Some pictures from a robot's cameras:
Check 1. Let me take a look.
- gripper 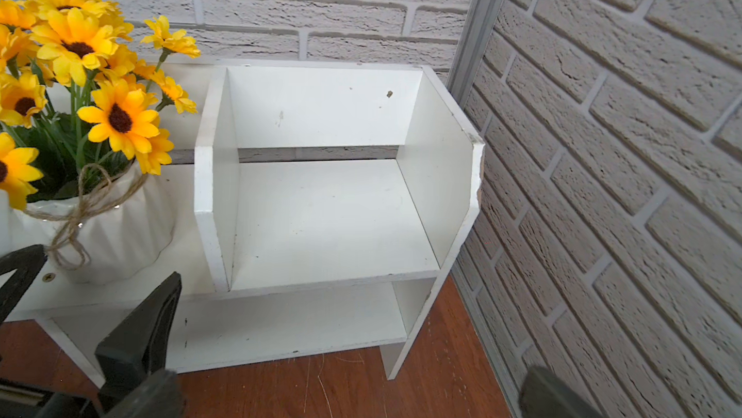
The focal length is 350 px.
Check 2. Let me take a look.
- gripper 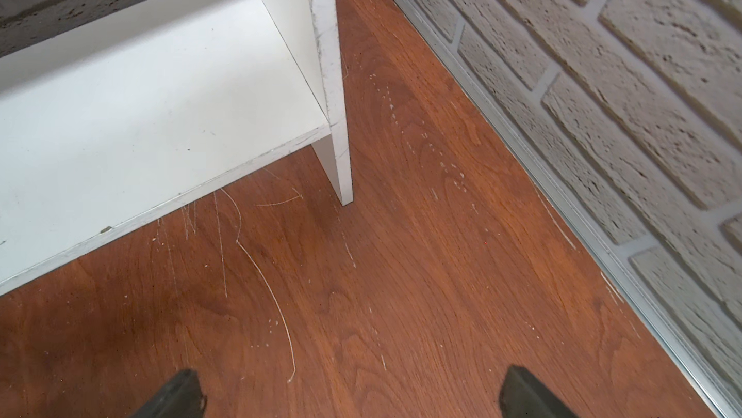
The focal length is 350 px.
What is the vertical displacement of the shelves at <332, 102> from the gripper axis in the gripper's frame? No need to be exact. 45 millimeters up.
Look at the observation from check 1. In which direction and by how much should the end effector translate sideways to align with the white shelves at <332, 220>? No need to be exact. 28 millimeters to the left.
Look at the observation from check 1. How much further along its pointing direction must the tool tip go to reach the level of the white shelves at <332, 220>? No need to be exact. 231 millimeters.
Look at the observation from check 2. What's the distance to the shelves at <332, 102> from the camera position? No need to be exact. 187 millimeters.
